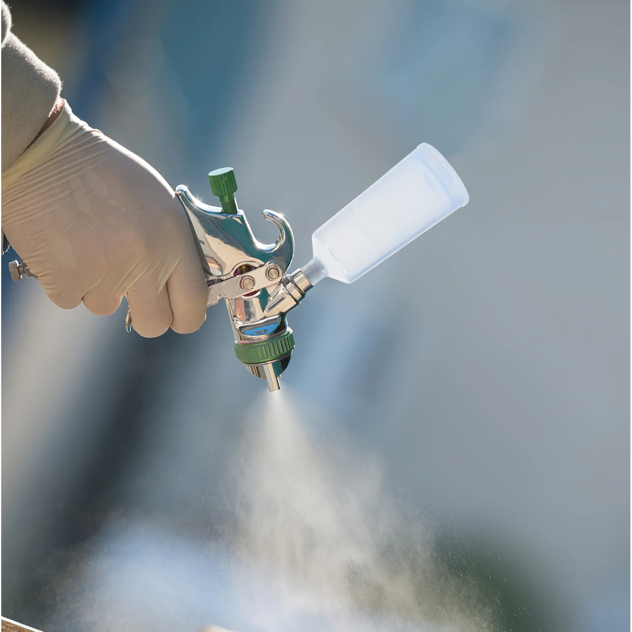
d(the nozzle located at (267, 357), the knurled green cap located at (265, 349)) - 0.2 inches.
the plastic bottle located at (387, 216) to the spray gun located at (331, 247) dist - 1.4 inches.
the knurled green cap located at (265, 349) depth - 19.5 inches.
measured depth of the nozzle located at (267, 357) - 19.5 inches.
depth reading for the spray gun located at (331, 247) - 18.4 inches.
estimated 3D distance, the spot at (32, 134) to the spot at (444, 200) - 8.6 inches.
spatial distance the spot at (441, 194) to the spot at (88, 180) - 7.4 inches.
